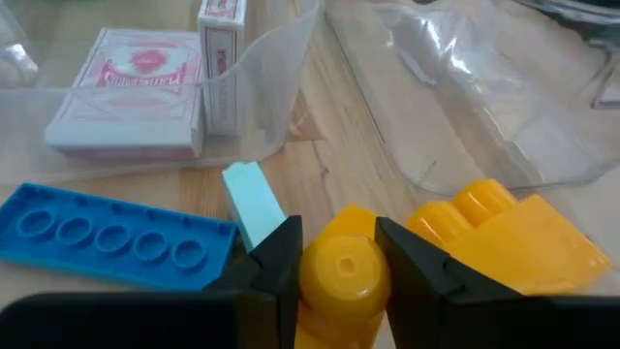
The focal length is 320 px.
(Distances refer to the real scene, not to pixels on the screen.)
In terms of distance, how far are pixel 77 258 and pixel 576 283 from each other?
197 millimetres

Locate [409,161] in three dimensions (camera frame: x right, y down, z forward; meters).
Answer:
(0.061, -0.009, 0.191)

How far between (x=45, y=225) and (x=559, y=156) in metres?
0.293

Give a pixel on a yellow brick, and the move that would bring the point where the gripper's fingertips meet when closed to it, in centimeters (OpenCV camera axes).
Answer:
(338, 276), offset (-0.3, 0.8, -2.7)

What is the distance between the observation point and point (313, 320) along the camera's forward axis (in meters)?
0.085

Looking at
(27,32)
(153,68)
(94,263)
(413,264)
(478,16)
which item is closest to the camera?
(413,264)

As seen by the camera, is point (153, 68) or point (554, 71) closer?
point (153, 68)

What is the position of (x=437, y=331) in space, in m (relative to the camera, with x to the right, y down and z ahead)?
(0.025, 0.031, 0.062)

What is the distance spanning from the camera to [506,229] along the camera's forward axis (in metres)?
0.133

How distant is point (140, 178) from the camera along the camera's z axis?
0.532 ft

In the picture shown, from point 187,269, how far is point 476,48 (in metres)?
0.301

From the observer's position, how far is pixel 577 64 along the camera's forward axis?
29.0 cm

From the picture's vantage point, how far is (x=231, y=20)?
131 millimetres

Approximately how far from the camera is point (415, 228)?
138 mm

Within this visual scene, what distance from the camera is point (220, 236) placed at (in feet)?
0.446

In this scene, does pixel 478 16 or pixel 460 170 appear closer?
pixel 460 170

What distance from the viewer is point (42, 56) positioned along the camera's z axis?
0.212 m

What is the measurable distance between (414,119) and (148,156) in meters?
0.166
